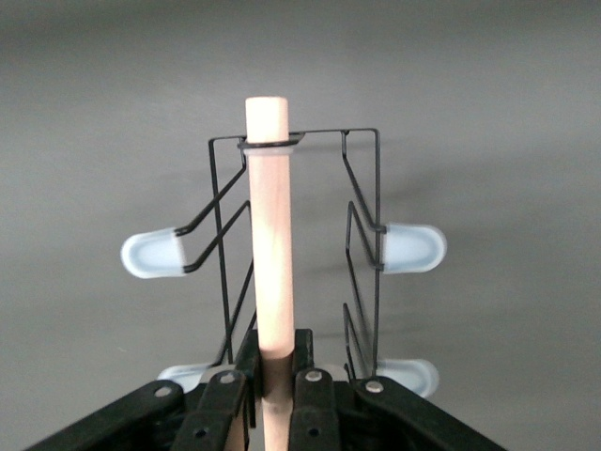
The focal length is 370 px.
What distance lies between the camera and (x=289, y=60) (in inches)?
15.42

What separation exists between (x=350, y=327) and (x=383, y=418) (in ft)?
1.22

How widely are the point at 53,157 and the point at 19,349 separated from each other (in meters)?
0.28

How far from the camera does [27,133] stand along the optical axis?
1.385ft

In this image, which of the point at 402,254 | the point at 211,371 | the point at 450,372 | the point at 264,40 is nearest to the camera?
the point at 211,371

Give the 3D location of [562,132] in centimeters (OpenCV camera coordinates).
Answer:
(28.7, -10.8, 39.9)

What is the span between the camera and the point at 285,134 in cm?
11.7

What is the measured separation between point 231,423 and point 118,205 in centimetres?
41.1

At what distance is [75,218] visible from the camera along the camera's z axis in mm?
445

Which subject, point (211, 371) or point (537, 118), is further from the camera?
point (537, 118)

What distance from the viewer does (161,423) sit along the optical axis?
0.10 m

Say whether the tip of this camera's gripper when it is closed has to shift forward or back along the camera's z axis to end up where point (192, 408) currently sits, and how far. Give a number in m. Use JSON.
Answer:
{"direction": "back", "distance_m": 0.054}

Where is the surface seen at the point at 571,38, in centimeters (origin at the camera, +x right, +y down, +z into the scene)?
(27.8, -19.9, 37.5)

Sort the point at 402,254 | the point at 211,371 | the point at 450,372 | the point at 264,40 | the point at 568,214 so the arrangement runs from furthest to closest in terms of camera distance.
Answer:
the point at 450,372
the point at 568,214
the point at 264,40
the point at 402,254
the point at 211,371

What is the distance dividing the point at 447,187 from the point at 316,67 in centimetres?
19.9

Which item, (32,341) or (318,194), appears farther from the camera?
(32,341)

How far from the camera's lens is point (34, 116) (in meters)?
0.42

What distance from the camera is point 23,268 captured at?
465 mm

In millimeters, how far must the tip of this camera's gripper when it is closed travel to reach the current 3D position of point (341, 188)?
287

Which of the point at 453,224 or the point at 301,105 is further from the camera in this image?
the point at 453,224

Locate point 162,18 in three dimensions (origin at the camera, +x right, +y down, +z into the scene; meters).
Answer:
(-0.150, -0.226, 0.386)

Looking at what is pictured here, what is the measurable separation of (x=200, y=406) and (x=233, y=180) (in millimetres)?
341

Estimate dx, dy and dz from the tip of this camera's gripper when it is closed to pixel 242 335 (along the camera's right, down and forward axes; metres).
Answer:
(-0.069, 0.077, 0.312)

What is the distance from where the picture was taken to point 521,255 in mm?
435

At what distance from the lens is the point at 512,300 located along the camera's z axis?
0.45 meters

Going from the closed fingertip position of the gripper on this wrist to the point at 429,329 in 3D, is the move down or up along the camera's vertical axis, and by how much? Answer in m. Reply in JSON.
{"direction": "down", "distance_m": 0.065}

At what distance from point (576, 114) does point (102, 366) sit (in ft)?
2.17
